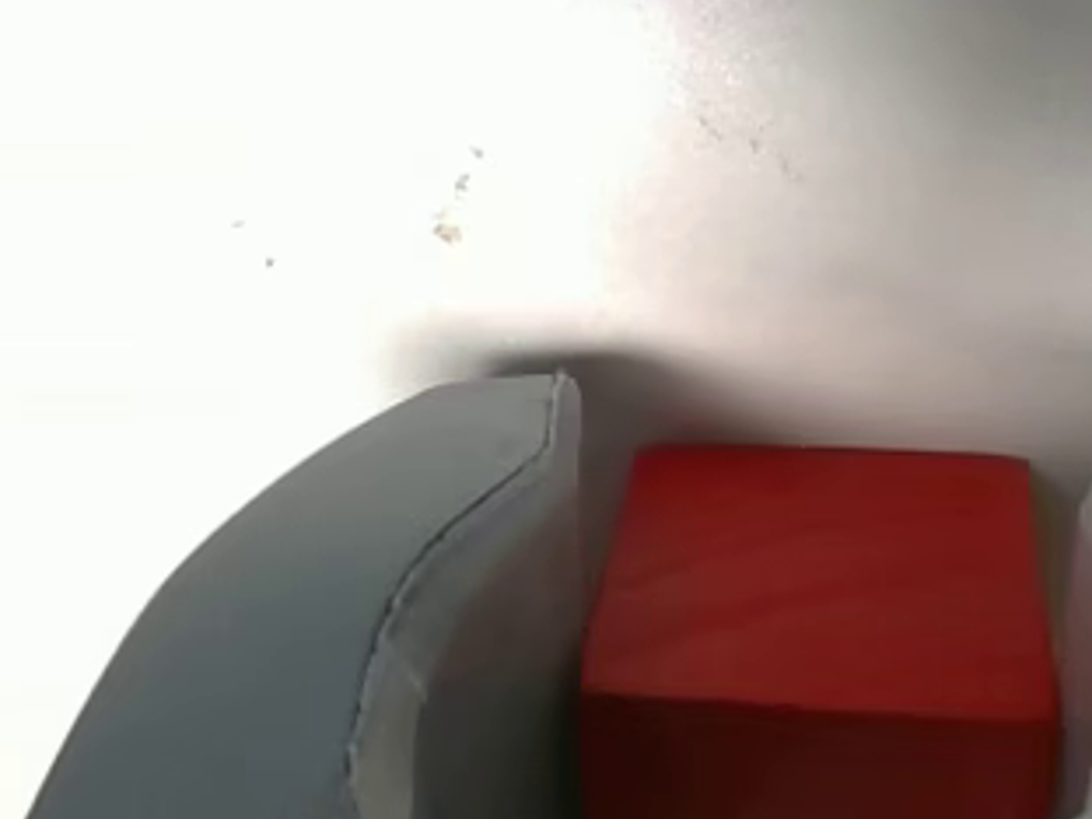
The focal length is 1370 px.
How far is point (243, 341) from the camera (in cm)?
14.8
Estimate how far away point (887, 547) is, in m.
0.12
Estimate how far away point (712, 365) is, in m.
0.14
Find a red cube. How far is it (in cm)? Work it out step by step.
Pixel: (817, 663)
Endpoints: (582, 691), (1055, 691)
Span in pixels = 1055 - 582 = 473 px
Physical span: about 3.8 cm
Distance from the camera = focal length * physical span / span in pixels = 1370 * 3.8 / 473 = 11.0 cm
